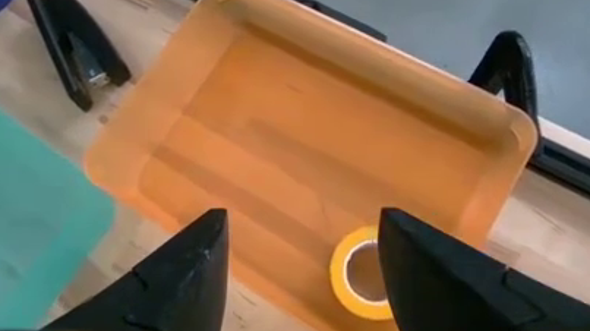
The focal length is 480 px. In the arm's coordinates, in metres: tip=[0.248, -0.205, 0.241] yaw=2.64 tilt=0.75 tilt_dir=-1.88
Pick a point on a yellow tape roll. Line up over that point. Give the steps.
Yellow tape roll: pixel (359, 284)
Where the gripper would land: (338, 295)
Error right in the picture: about 0.015 m
Error up in the picture: about 0.010 m
Picture right, in the arm's axes = (cos(yaw), sin(yaw)) = (cos(2.64), sin(2.64)) = (-0.877, 0.481)
Picture up, in the arm's axes = (-sin(yaw), cos(yaw)) = (-0.481, -0.877)
Move = error right * picture right + error up * picture up = 0.015 * (-0.877, 0.481) + 0.010 * (-0.481, -0.877) = (-0.018, -0.002) m
Target = tip + move = (0.248, -0.205) + (-0.018, -0.002) = (0.230, -0.207) m
Distance to move = sqrt((-0.018)^2 + (-0.002)^2) = 0.018 m
Already lined up (within 0.02 m)? 0.018 < 0.02, so yes
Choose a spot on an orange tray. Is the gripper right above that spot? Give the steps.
Orange tray: pixel (287, 123)
Where the gripper would land: (338, 295)
Error right in the picture: about -0.035 m
Error up in the picture: about 0.136 m
Picture right, in the arm's axes = (cos(yaw), sin(yaw)) = (cos(2.64), sin(2.64)) = (-0.877, 0.481)
Picture up, in the arm's axes = (-sin(yaw), cos(yaw)) = (-0.481, -0.877)
Move = error right * picture right + error up * picture up = -0.035 * (-0.877, 0.481) + 0.136 * (-0.481, -0.877) = (-0.035, -0.136) m
Target = tip + move = (0.248, -0.205) + (-0.035, -0.136) = (0.213, -0.341) m
Distance to move = sqrt((-0.035)^2 + (-0.136)^2) = 0.140 m
Lined up (within 0.02 m)? 0.140 >= 0.02, so no
